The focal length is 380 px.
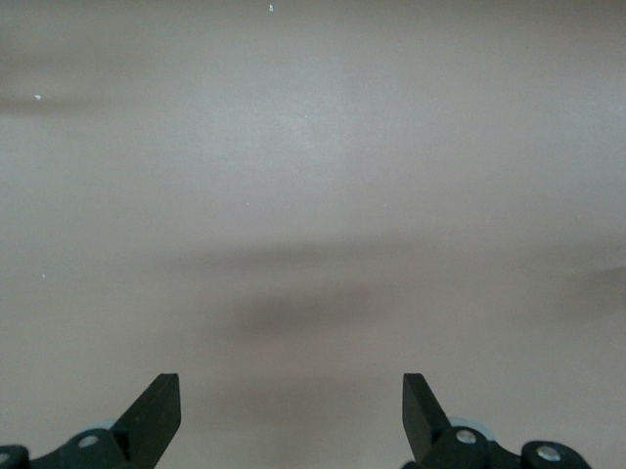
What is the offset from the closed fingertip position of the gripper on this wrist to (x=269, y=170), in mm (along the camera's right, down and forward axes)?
(-53, -155, 353)

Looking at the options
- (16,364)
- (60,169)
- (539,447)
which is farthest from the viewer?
(16,364)

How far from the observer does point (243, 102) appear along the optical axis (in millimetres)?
496

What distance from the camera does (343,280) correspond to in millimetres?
555

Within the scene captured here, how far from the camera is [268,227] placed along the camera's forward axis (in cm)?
53.4

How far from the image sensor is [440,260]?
553mm

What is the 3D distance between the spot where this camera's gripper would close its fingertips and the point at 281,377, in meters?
0.45

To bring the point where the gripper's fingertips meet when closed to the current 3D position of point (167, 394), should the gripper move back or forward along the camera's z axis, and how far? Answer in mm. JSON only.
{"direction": "back", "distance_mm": 25}

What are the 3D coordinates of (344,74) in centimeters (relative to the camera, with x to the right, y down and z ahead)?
(3.8, -21.5, 49.5)

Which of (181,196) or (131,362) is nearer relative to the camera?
(181,196)

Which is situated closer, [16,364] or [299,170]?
[299,170]

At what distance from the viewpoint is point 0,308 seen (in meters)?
0.54

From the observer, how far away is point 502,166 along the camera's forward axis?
529 mm

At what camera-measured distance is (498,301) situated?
22.42 inches

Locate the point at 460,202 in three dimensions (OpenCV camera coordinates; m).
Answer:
(0.205, -0.051, 0.537)

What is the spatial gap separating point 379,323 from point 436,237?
154 mm

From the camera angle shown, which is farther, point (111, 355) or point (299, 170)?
point (111, 355)

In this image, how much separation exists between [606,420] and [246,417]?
588 mm

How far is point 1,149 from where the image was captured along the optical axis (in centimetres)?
49.3

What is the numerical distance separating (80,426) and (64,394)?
5.9 centimetres

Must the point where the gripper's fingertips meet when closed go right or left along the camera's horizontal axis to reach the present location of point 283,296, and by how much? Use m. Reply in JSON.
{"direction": "left", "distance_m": 0.038}

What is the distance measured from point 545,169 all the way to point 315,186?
327mm

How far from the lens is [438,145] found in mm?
519

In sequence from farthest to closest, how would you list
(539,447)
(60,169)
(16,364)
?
(16,364) > (60,169) > (539,447)

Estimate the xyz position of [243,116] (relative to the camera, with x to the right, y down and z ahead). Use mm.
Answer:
(-97, -161, 500)

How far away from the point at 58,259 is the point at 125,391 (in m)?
0.22

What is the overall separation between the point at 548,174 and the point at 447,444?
21.39 inches
